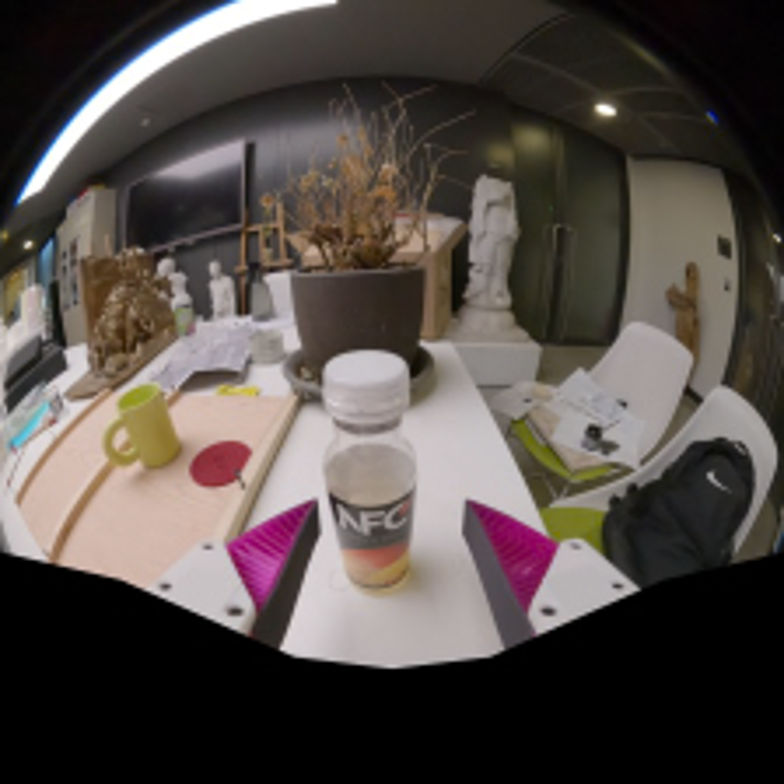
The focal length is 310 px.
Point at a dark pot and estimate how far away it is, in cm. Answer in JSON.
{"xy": [337, 313], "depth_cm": 41.2}
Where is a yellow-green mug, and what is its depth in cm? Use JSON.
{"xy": [145, 418], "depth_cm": 28.8}
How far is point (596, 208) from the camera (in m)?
2.290
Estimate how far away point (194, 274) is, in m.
2.202
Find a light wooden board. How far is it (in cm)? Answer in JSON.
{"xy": [148, 512], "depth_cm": 24.4}
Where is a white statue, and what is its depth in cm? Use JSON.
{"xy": [222, 288], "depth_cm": 203.0}
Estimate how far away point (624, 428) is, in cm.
79.5
